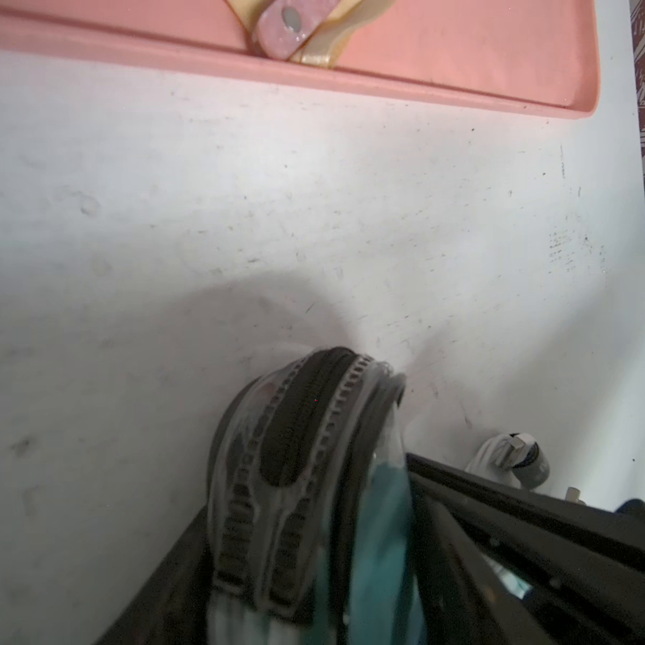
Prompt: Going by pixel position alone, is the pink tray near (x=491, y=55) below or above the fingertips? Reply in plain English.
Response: The pink tray near (x=491, y=55) appears above the fingertips in the image.

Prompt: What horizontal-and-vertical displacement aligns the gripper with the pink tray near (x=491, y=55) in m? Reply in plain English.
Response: Move 0.088 meters right and 0.115 meters up to align with the pink tray.

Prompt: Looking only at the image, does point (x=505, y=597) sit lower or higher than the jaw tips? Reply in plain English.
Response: Point (x=505, y=597) is lower in the image.

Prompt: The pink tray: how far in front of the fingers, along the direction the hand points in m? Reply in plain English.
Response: Looks like 0.159 meters.

